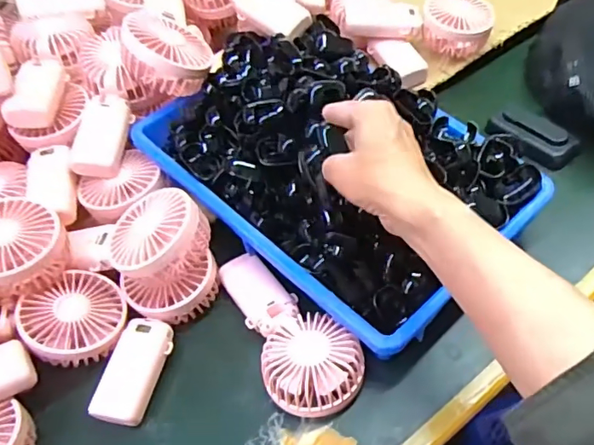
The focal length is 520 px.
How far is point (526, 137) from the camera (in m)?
0.59
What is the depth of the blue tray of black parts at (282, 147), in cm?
50.2
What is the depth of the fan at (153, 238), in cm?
45.7
